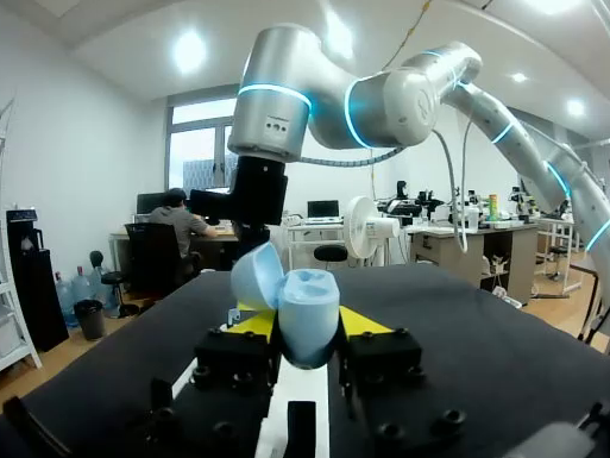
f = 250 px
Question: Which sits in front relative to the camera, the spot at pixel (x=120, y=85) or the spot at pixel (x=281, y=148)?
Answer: the spot at pixel (x=281, y=148)

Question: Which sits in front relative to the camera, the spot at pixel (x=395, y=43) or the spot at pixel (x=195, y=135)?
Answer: the spot at pixel (x=395, y=43)

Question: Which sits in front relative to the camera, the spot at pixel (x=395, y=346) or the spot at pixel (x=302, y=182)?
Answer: the spot at pixel (x=395, y=346)

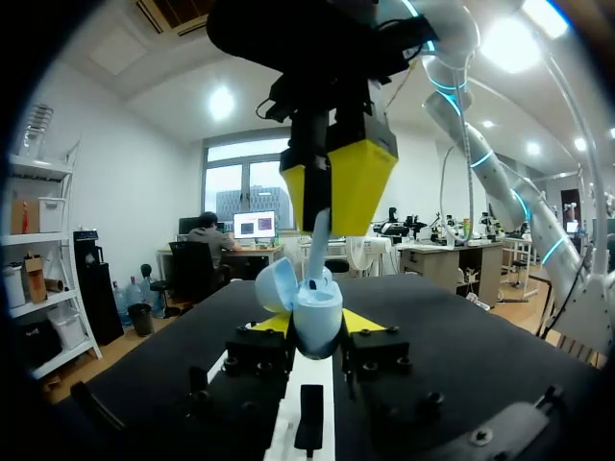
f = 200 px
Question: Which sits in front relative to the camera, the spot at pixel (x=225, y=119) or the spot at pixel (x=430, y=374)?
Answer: the spot at pixel (x=430, y=374)

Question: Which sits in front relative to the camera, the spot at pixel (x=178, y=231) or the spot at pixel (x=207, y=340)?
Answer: the spot at pixel (x=207, y=340)

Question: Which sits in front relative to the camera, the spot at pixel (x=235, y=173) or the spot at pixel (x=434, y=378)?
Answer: the spot at pixel (x=434, y=378)

